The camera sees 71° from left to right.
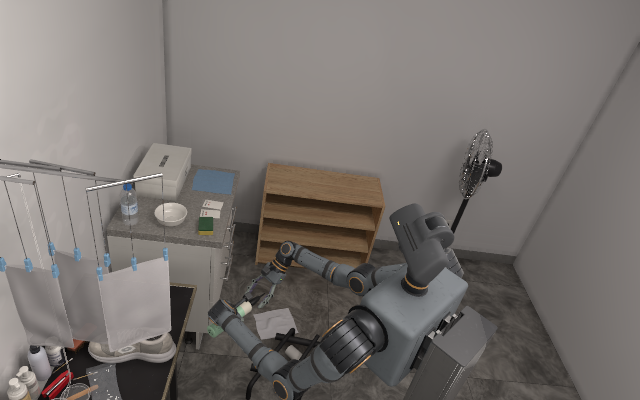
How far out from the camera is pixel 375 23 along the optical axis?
2450 millimetres

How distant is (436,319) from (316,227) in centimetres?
203.7

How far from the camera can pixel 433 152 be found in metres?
2.93

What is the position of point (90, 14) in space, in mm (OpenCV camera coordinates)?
(-798, -645, 1562)

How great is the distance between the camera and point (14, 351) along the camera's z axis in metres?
1.35

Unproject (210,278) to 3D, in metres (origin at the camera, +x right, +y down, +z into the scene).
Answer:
(-0.520, 0.373, 2.134)

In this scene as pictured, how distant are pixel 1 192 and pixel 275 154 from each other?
184.5 centimetres

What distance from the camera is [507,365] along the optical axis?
2.71 metres

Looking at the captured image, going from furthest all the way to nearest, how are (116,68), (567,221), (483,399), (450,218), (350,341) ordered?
(450,218) → (567,221) → (483,399) → (116,68) → (350,341)

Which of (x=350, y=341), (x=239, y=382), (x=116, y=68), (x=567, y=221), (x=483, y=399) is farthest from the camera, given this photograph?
(x=567, y=221)

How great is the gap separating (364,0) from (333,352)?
197.3 cm

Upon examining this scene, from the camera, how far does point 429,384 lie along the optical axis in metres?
1.08

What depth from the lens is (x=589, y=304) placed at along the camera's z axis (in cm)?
264.1

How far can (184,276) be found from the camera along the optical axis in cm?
212.2

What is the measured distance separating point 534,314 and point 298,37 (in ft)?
7.90

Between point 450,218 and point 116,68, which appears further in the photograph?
point 450,218

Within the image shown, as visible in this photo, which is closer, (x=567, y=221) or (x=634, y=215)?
(x=634, y=215)

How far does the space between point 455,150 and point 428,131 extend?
0.24 metres

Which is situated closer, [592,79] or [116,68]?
[116,68]

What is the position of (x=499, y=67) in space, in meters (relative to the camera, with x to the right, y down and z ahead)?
(1.038, -0.766, 2.600)

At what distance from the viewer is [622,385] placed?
2.33 metres

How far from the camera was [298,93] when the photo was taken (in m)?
2.68

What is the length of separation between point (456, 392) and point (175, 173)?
156.5cm
